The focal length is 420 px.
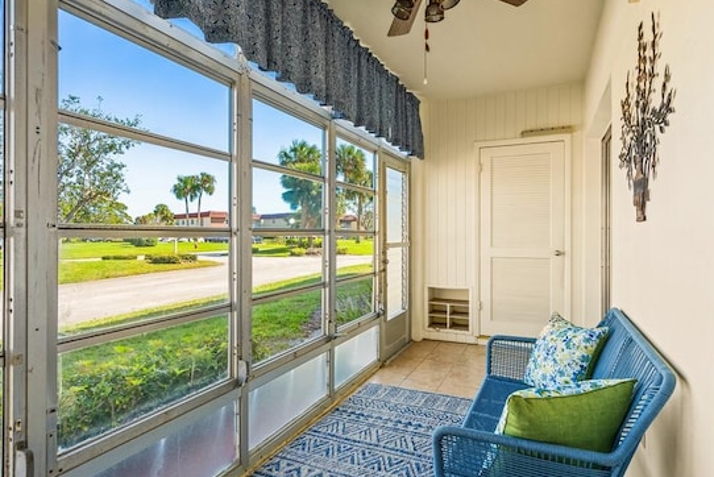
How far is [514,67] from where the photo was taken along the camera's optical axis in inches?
146

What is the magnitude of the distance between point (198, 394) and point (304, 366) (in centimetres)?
96

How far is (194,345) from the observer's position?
187 cm

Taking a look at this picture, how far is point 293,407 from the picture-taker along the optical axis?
8.62 feet

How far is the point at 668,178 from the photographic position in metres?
1.32

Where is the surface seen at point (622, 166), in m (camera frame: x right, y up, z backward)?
(1.35, 0.37, -2.15)

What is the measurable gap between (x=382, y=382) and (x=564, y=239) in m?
2.32

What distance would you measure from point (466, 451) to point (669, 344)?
734 mm

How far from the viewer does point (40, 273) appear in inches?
48.8

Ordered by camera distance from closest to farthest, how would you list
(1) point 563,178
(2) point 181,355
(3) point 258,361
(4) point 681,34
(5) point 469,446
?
(4) point 681,34
(5) point 469,446
(2) point 181,355
(3) point 258,361
(1) point 563,178

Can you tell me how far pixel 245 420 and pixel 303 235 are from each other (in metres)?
1.13

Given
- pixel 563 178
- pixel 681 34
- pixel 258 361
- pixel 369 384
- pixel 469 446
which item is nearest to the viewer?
pixel 681 34

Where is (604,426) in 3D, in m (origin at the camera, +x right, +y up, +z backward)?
(0.76, -0.58, -1.32)

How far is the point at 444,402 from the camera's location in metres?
3.06

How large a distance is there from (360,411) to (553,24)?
299 centimetres

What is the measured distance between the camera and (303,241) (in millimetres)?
2722

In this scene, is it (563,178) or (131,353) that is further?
(563,178)

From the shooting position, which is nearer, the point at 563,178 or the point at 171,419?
the point at 171,419

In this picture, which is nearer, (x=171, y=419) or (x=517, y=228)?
(x=171, y=419)

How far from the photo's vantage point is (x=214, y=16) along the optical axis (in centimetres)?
167

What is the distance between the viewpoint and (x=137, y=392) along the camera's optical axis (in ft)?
5.29

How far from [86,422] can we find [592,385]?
5.52ft

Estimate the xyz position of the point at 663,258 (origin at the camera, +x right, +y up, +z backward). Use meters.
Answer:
(0.99, -0.07, -1.38)
